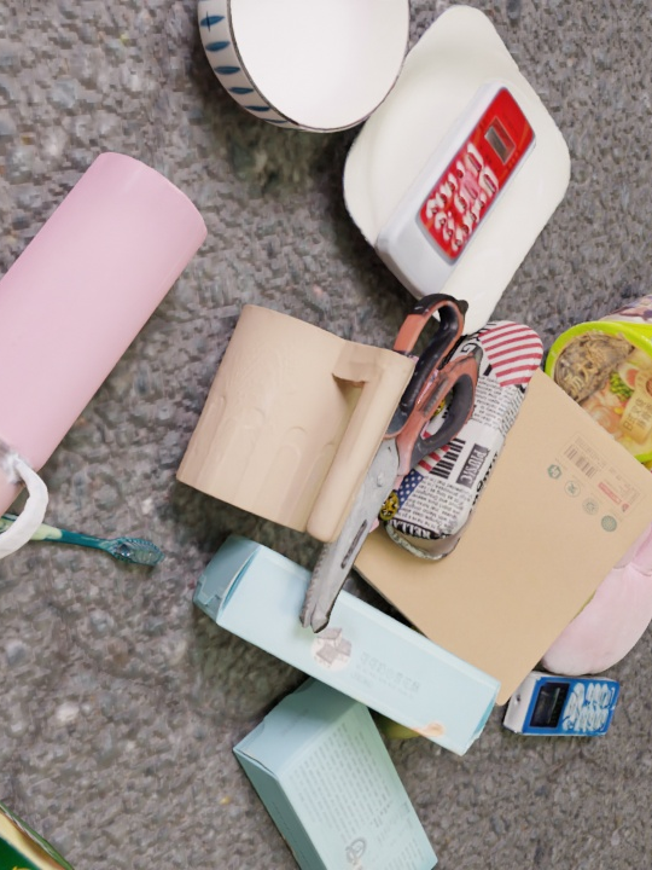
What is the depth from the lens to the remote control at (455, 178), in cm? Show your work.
Edges: (519, 105), (399, 277)
Real size across the line of sight ≈ 12.7 cm
Apparent size = sqrt((519 - 399)^2 + (277 - 105)^2) = 210 px
Focal length ≈ 1110 px
Depth = focal length * real size / apparent size = 1110 * 12.7 / 210 = 67.1 cm
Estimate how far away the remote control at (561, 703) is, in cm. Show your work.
Edges: (508, 701), (614, 710)
Real size across the line of sight ≈ 8.6 cm
Apparent size = sqrt((614 - 508)^2 + (710 - 701)^2) = 106 px
Depth = focal length * real size / apparent size = 1110 * 8.6 / 106 = 90.1 cm
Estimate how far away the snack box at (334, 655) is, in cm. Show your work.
Edges: (207, 566), (485, 723)
Real size across the line of sight ≈ 18.7 cm
Apparent size = sqrt((485 - 207)^2 + (723 - 566)^2) = 319 px
Depth = focal length * real size / apparent size = 1110 * 18.7 / 319 = 65.1 cm
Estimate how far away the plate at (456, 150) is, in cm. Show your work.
Edges: (518, 66), (391, 272)
Real size across the line of sight ≈ 15.3 cm
Apparent size = sqrt((518 - 391)^2 + (272 - 66)^2) = 242 px
Depth = focal length * real size / apparent size = 1110 * 15.3 / 242 = 70.2 cm
